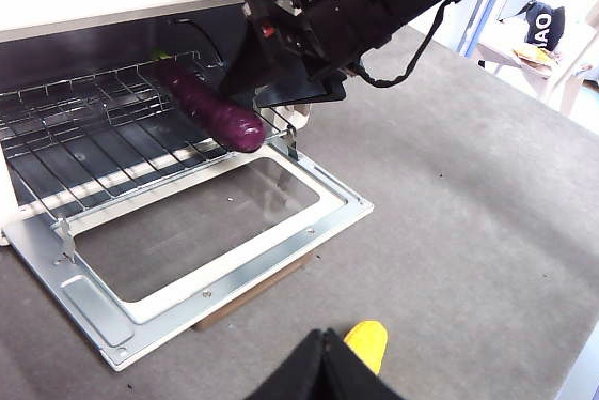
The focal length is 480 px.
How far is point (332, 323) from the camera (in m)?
0.448
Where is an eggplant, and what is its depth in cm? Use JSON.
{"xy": [230, 123], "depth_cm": 42.8}
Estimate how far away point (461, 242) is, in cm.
56.7
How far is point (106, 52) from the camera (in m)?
0.588
